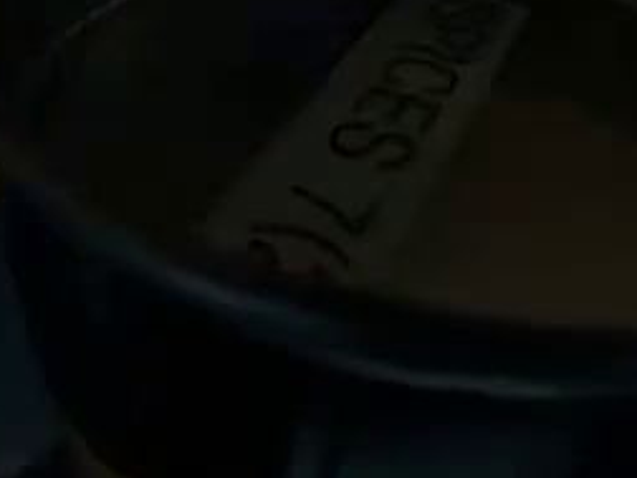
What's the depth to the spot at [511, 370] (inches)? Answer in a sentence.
The spot at [511, 370] has a depth from the camera of 2.0 inches.

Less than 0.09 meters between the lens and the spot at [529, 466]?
Yep

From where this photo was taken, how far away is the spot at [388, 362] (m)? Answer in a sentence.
The distance between the lens and the spot at [388, 362] is 0.051 meters.

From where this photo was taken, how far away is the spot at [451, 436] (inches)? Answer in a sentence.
The z-distance from the camera to the spot at [451, 436] is 2.2 inches.

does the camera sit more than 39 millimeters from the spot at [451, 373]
Yep

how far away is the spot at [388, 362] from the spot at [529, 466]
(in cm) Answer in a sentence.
The segment joining the spot at [529, 466] and the spot at [388, 362] has a length of 1.5 centimeters.

